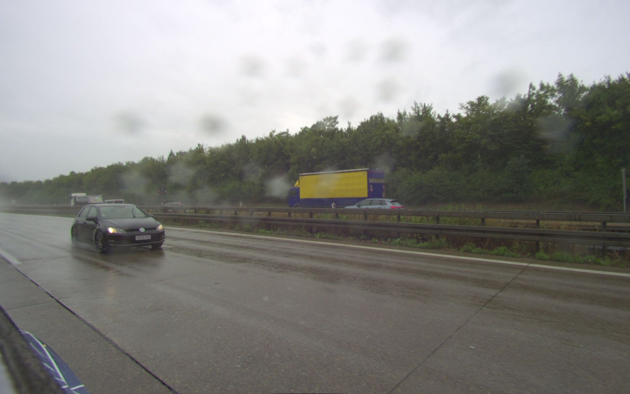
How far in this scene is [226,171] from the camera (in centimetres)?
6894

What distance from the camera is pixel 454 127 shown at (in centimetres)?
3539

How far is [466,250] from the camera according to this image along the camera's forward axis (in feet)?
30.1

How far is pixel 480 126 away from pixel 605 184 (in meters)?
10.8

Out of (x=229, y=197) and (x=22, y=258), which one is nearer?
(x=22, y=258)

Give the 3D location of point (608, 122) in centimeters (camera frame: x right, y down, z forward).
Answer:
(2414, -576, 2649)

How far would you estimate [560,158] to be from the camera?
29.7 meters

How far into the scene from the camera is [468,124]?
33.7 metres

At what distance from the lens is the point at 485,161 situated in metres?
34.4

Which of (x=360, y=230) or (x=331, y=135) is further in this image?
(x=331, y=135)

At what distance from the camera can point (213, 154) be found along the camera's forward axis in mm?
64670

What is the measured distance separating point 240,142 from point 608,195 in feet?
171

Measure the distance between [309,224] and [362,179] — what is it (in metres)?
13.5

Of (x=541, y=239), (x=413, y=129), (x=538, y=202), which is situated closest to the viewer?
(x=541, y=239)

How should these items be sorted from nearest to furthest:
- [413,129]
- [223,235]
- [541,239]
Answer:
[541,239]
[223,235]
[413,129]

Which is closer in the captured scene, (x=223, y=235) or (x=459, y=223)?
(x=459, y=223)

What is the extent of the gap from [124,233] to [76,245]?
1445mm

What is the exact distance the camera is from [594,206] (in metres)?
26.5

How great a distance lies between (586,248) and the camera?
890 cm

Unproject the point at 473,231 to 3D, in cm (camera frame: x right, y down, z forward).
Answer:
(467, 100, 936)

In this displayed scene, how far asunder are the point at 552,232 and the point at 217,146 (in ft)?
216

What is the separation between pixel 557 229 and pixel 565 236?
809 millimetres

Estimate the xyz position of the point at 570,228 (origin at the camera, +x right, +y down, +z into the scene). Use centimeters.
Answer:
(699, 84, 880)
